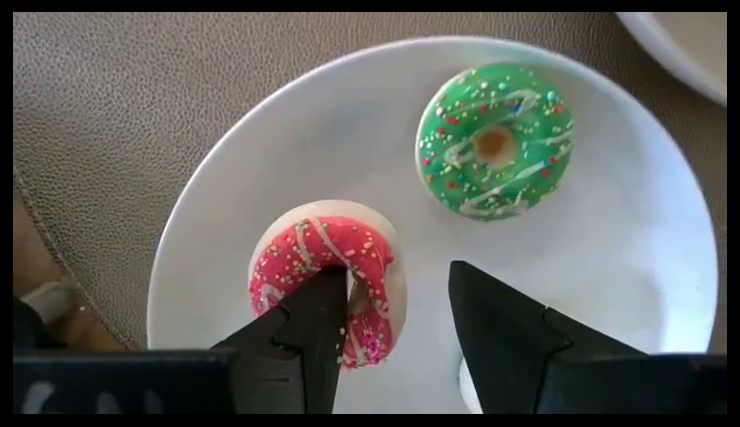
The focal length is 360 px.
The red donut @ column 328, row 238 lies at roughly ten centimetres from the camera.
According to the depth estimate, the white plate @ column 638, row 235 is fourteen centimetres from the camera.
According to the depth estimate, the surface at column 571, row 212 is fourteen centimetres from the camera.
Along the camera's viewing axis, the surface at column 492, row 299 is eight centimetres out.
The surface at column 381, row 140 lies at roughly twelve centimetres from the camera.
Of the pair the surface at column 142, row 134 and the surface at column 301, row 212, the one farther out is the surface at column 142, row 134.
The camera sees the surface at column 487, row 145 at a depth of twelve centimetres.
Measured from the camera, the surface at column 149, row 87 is twelve centimetres away.
